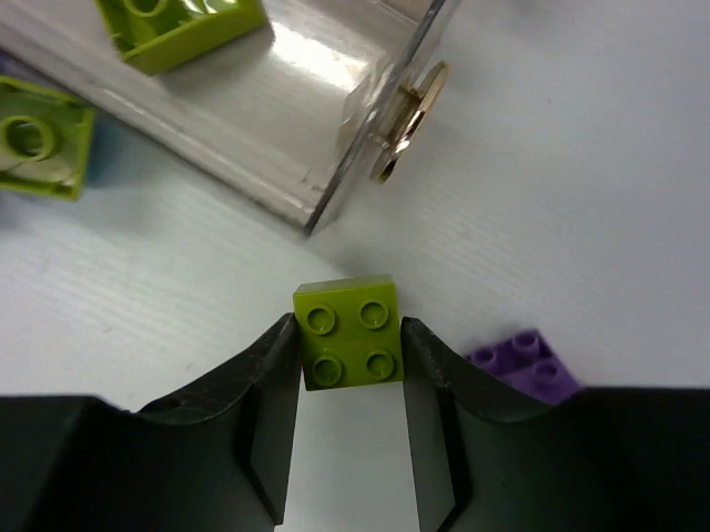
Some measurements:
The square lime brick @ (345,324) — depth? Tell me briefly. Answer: Approximately 0.135 m.
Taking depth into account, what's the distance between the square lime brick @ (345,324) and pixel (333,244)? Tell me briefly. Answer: 0.042 m or so.
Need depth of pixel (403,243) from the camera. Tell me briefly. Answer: Depth: 0.167 m.
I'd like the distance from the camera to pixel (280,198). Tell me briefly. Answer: 0.166 m.
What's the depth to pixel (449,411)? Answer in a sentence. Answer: The depth is 0.071 m.
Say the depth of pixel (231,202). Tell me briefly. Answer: 0.167 m.
